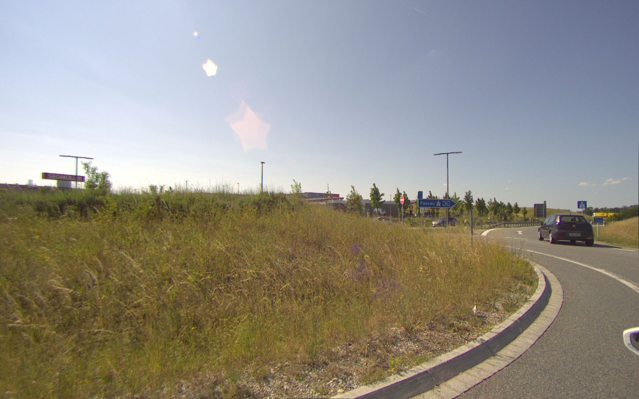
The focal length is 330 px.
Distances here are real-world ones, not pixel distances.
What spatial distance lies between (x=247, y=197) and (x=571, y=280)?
8485 mm

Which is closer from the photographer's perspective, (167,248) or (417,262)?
(167,248)

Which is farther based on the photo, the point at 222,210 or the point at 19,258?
the point at 222,210

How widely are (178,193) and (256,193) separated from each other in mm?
2434

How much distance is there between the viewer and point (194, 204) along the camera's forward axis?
7.98m

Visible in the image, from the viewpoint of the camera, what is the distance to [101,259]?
539 cm

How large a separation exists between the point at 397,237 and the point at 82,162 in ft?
36.5

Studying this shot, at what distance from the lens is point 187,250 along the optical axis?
589 cm

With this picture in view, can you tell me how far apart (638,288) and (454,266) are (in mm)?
3191

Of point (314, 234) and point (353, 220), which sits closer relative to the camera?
point (314, 234)

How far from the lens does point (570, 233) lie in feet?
49.5

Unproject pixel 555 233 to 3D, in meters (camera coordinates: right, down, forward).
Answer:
(10.95, 1.43, 15.38)

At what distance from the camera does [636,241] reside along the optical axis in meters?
15.2

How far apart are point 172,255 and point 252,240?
138 centimetres

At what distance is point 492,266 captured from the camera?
6.50m

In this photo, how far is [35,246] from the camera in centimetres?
484

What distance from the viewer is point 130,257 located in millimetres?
5464

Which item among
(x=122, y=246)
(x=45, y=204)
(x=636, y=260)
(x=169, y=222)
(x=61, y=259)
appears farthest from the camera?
(x=636, y=260)

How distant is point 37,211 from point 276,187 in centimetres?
655

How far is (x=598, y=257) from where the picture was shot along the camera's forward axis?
33.2ft

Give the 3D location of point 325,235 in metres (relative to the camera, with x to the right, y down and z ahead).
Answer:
(0.11, 0.82, 8.45)

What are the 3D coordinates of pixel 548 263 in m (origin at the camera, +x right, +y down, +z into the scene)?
(6.10, 1.60, 8.83)

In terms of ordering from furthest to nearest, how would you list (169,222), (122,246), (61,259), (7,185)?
1. (7,185)
2. (169,222)
3. (122,246)
4. (61,259)
